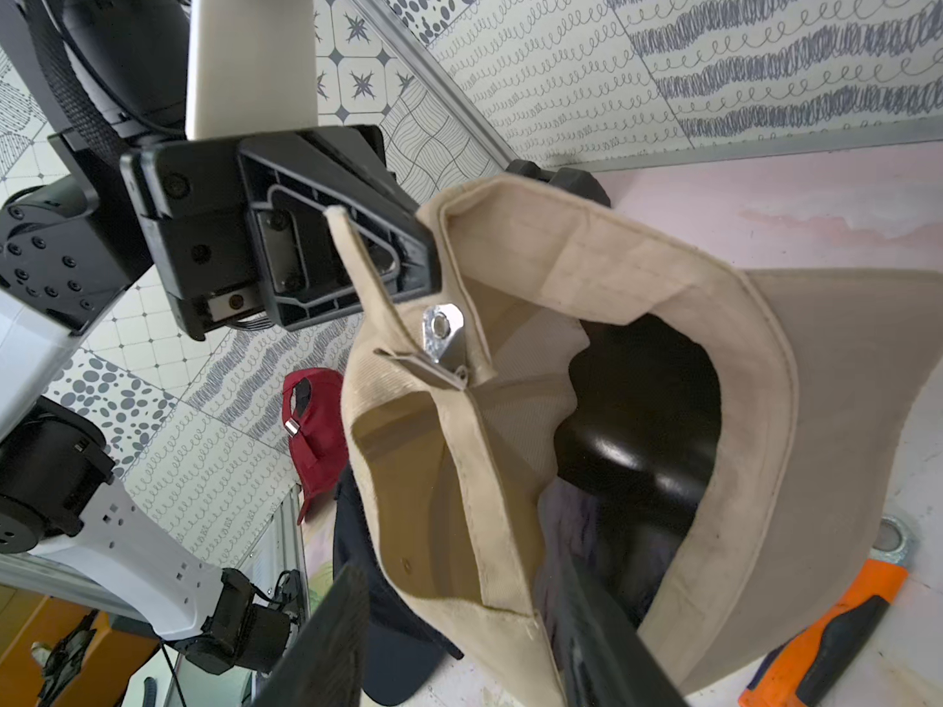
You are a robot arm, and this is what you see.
Tool tip moves 2 centimeters along its heading. Still short of the silver metal buckle located at [445, 338] afterwards? Answer yes or no.
yes
How much lateral travel brings the tool tip in line with the silver metal buckle located at [445, 338]?
left: 0.4 centimeters
Please tell me if, in the camera image, the end effector must shift up or down to be aimed at the silver metal buckle located at [445, 338].
up
